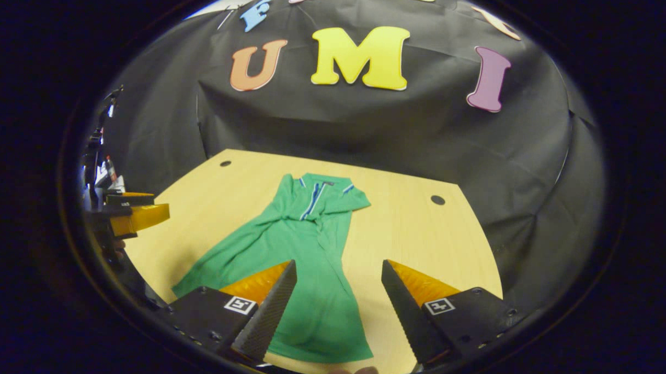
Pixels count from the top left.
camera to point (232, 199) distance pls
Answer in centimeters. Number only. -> 45.9
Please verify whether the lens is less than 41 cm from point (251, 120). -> No.
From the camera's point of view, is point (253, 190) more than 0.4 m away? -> Yes.
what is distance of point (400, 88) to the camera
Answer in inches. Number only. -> 18.1
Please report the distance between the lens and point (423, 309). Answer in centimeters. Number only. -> 6.1
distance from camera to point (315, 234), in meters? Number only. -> 0.379
